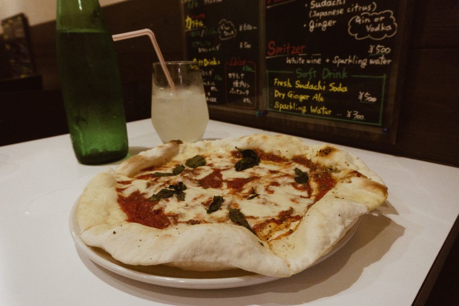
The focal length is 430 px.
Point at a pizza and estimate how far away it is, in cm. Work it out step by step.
Pixel: (228, 203)
Edge pixels: (76, 214), (386, 194)
Span in the image = sqrt((386 - 76)^2 + (214 - 194)^2) = 311 px
Actual span: about 26.7 cm
Depth = focal length * actual span / span in the image = 430 * 26.7 / 311 = 36.9 cm
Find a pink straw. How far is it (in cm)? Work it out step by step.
Pixel: (154, 45)
Edge pixels: (131, 32), (175, 89)
Span in the image = sqrt((175 - 131)^2 + (89 - 32)^2) = 72 px
Actual span: about 8.8 cm
Depth = focal length * actual span / span in the image = 430 * 8.8 / 72 = 52.6 cm
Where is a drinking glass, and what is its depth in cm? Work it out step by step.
Pixel: (179, 102)
Edge pixels: (175, 61), (182, 140)
Span in the image = sqrt((182 - 175)^2 + (140 - 61)^2) = 79 px
Actual span: about 10.3 cm
Depth = focal length * actual span / span in the image = 430 * 10.3 / 79 = 56.1 cm
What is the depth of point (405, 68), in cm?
50.4
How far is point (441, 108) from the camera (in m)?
0.498
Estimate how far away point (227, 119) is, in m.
0.776
